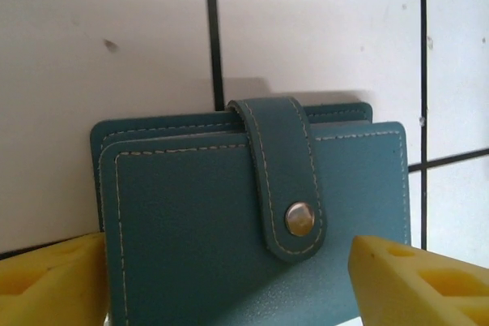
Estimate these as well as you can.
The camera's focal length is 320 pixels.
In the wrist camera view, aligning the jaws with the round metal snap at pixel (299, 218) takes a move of 2 centimeters to the right and 1 centimeter up.
